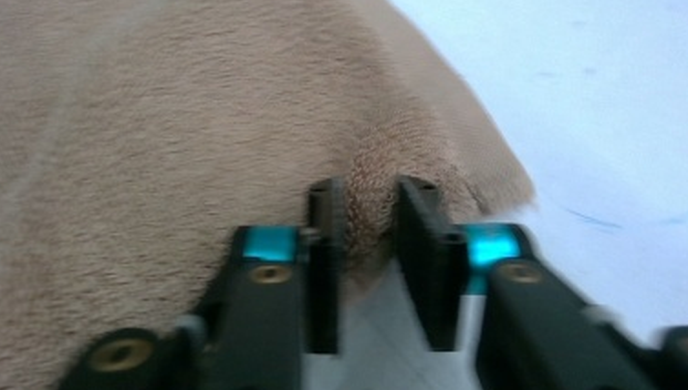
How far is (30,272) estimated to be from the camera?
9.2 cm

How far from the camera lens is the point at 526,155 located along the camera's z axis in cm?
11.1

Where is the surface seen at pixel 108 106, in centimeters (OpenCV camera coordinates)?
(-6.6, -2.5, 10.9)

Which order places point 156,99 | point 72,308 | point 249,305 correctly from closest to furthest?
point 249,305 → point 72,308 → point 156,99

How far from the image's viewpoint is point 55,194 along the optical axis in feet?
0.322

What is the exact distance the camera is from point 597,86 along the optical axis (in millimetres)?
124

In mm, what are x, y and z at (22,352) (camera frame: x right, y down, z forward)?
(-73, 36, 86)

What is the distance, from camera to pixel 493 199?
0.310ft

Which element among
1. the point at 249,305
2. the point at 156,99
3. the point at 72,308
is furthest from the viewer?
the point at 156,99

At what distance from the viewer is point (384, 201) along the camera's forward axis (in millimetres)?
96

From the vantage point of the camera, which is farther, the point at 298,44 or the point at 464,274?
the point at 298,44

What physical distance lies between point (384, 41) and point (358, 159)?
4.0cm

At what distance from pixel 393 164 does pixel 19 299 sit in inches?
3.73

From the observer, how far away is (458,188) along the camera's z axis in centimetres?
9.6

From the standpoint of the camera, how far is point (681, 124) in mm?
118

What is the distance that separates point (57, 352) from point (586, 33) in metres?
0.174

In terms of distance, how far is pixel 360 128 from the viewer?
0.343 ft

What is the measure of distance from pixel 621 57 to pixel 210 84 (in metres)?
0.126

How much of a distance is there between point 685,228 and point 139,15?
16.9cm

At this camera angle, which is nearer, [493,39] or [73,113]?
[73,113]

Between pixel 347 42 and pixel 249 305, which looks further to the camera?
pixel 347 42

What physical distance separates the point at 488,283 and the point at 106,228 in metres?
0.088

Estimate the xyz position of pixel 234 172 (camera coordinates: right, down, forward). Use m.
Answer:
(-0.028, -0.006, 0.100)
